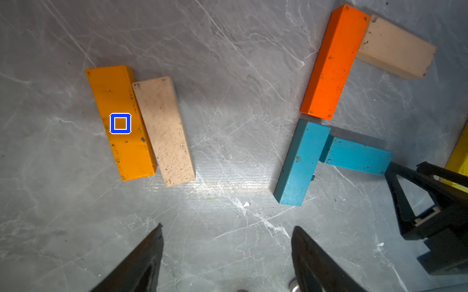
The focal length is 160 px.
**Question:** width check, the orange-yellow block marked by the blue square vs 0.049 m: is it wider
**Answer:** no

